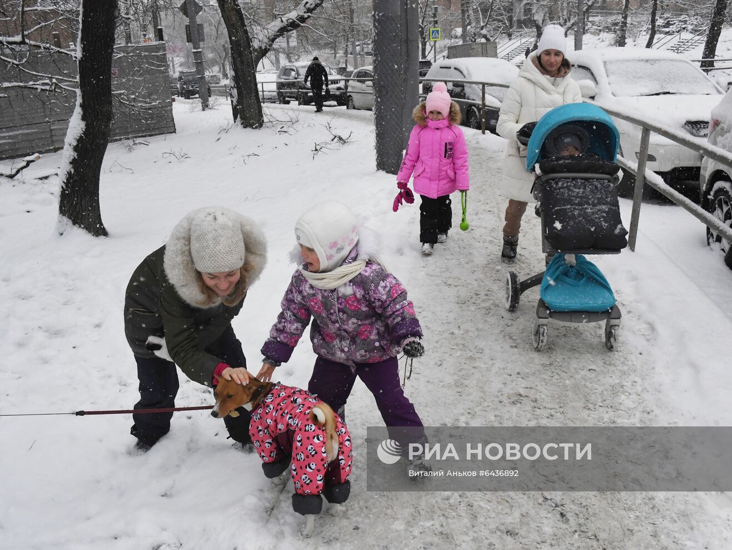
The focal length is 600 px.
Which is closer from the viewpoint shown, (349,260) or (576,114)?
(349,260)

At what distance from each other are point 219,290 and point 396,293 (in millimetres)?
788

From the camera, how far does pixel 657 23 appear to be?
40.2 m

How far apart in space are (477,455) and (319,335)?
1.07m

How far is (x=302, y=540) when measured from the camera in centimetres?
260

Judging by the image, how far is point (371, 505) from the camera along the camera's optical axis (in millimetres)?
2822

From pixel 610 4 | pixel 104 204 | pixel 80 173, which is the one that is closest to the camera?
pixel 80 173

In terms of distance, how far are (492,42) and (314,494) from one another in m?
32.4

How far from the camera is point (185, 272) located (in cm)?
256

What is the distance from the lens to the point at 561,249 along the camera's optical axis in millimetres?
3594

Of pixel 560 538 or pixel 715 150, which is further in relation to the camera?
pixel 715 150

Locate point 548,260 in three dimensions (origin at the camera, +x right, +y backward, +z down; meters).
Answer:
(1.34, -4.37, -0.10)

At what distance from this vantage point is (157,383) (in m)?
3.21

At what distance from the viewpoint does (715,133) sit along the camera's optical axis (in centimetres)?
530

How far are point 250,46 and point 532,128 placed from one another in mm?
12185

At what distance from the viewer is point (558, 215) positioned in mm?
3660

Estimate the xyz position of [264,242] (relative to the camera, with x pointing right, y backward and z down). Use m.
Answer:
(-0.48, -2.80, -0.15)

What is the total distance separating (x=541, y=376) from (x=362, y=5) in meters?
40.0

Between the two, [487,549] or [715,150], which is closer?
[487,549]

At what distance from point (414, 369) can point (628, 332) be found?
1523mm

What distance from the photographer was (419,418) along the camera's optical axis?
3.15 metres

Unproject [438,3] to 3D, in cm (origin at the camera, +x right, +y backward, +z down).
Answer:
(591, -4840, -2199)

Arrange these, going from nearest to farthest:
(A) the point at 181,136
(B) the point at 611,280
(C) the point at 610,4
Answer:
(B) the point at 611,280, (A) the point at 181,136, (C) the point at 610,4
